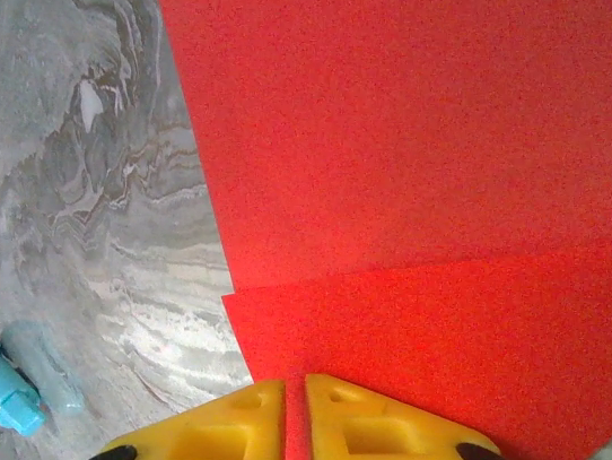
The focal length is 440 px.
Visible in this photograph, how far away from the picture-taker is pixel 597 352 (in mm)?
55

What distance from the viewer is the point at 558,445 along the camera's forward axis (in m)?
0.061

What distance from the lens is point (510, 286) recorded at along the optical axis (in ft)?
0.201

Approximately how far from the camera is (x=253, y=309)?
102 mm

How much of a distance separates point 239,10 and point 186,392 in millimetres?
119

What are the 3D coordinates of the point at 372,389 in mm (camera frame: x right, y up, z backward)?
(12, -29, -82)

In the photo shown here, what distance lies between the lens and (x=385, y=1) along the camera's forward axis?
0.224ft

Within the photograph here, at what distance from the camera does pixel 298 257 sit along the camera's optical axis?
3.61 inches

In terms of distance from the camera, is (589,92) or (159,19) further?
(159,19)

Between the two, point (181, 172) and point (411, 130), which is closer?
point (411, 130)

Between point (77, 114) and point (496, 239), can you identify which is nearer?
point (496, 239)

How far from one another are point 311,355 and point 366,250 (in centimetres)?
2.8

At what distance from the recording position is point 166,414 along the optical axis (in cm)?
16.5

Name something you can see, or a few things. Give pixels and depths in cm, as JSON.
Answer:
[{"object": "paper", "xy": [403, 130], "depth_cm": 7.0}]

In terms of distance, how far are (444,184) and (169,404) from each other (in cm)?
13.7

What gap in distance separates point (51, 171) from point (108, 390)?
0.112 m

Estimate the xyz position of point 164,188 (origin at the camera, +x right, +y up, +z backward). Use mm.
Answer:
(-43, 13, -133)

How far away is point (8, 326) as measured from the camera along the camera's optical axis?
40.2cm
